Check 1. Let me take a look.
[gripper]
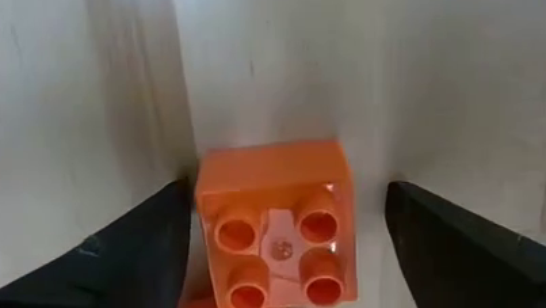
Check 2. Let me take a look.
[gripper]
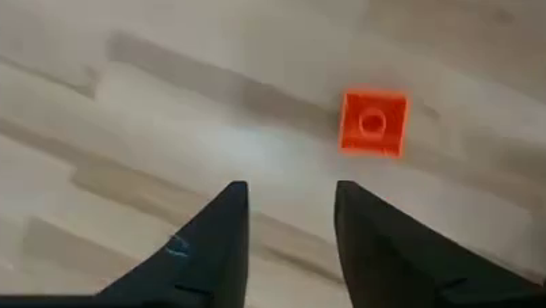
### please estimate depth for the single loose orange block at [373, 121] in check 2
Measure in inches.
8.7

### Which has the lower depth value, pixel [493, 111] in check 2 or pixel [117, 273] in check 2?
pixel [493, 111] in check 2

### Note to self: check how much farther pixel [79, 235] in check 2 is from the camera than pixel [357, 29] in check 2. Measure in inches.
1.8

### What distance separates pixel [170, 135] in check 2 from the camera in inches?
10.1

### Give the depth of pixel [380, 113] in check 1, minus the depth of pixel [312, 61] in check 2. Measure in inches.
-5.4

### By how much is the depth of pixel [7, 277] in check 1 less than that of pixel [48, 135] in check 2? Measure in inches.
5.8

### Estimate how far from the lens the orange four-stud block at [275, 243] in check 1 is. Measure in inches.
3.7

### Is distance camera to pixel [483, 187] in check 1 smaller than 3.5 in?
nope

